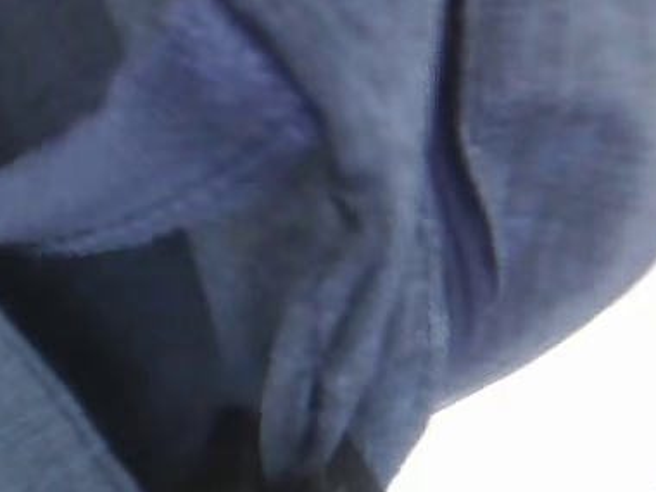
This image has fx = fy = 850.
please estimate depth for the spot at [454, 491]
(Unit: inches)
12.6 in
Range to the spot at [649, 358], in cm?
43.5 cm
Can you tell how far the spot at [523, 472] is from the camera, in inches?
13.7 in
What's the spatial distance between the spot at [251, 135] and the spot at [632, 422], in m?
0.356 m
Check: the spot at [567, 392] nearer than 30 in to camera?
Yes
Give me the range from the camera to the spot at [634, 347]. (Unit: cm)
43.0 cm
